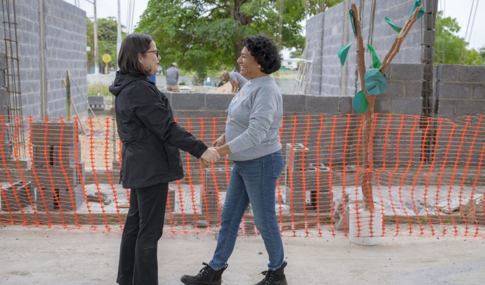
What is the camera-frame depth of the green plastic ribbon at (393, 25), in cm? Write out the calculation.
Edges: (384, 18), (400, 30)
Actual span across the view ≈ 18.9 cm
Span in the image = √((400 − 384)² + (30 − 18)²) = 20 px
Focal length ≈ 530 px
Distance = focal length × actual span ÷ span in the image = 530 × 18.9 ÷ 20 = 500.9 cm
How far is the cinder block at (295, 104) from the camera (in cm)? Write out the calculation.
Edges: (283, 103), (305, 103)
Actual span across the view ≈ 33.3 cm
Span in the image = 305 − 283 = 22 px
Distance = focal length × actual span ÷ span in the image = 530 × 33.3 ÷ 22 = 802.2 cm
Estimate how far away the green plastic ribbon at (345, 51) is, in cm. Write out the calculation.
Edges: (352, 41), (341, 66)
Actual span across the view ≈ 24.0 cm
Span in the image = √((352 − 341)² + (66 − 41)²) = 27 px
Distance = focal length × actual span ÷ span in the image = 530 × 24.0 ÷ 27 = 471.1 cm
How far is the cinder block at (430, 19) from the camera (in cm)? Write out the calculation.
Edges: (429, 11), (429, 29)
Actual span across the view ≈ 27.9 cm
Span in the image = 29 − 11 = 18 px
Distance = focal length × actual span ÷ span in the image = 530 × 27.9 ÷ 18 = 821.5 cm
